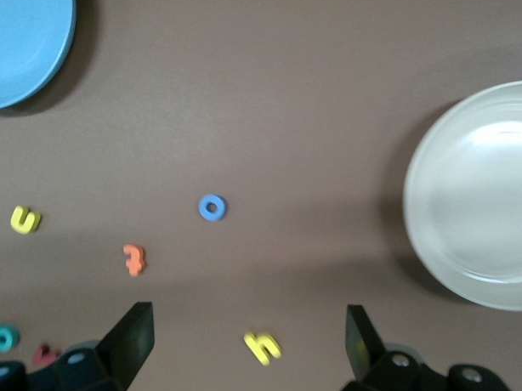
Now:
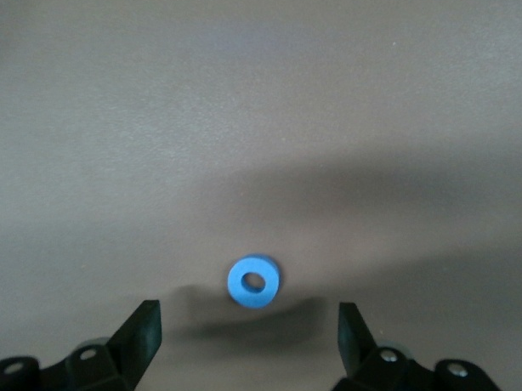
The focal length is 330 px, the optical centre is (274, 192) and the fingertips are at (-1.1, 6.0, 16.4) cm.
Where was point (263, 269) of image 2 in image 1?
[217, 202]
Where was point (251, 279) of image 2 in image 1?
[211, 206]
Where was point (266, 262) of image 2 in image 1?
[219, 198]
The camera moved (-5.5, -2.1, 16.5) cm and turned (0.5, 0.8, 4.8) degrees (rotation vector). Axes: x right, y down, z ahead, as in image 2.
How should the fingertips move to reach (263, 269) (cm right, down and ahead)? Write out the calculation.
In image 1: (217, 202)
Lens distortion: small
With the camera's turn undone = (217, 202) rotated by (-0.5, -0.8, -4.8) degrees = (213, 210)
Shift in y = 210 - 269 = -59 px
Pixels from centre = 210 - 192 = 18 px
Depth = (focal length * move down - pixels from centre * move ahead) / shift = (330 * (-2.1) - 18 * 16.5) / (-59) = (-693 - 297) / (-59) = -990 / (-59) = 16.8 cm
Right of the camera = (x - centre x) * depth / focal length = (263 - 274) * 16.8 / 330 = -0.6 cm
Down from the camera = (y - centre y) * depth / focal length = (269 - 192) * 16.8 / 330 = 3.9 cm
Offset = (right, down, depth) - fingertips = (-0.6, 3.9, 16.8) - (-1.1, 6.0, 16.4) = (0.5, -2.1, 0.4) cm
Is that point where the fingertips would close? no
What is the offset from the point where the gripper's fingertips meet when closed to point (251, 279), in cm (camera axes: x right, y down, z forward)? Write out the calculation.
In image 1: (211, 206)
Lens distortion: small
With the camera's turn undone = (211, 206) rotated by (-0.5, -0.8, -4.8) degrees = (208, 214)
Shift in y = 214 - 279 = -65 px
Pixels from centre = 214 - 192 = 22 px
Depth = (focal length * move down - pixels from centre * move ahead) / shift = (330 * (-2.1) - 22 * 16.5) / (-65) = (-693 - 363) / (-65) = -1056 / (-65) = 16.2 cm
Right of the camera = (x - centre x) * depth / focal length = (251 - 274) * 16.2 / 330 = -1.1 cm
Down from the camera = (y - centre y) * depth / focal length = (279 - 192) * 16.2 / 330 = 4.3 cm
Offset = (right, down, depth) - fingertips = (-1.1, 4.3, 16.2) - (-1.1, 6.0, 16.4) = (0.0, -1.7, -0.2) cm
Is that point where the fingertips would close? maybe
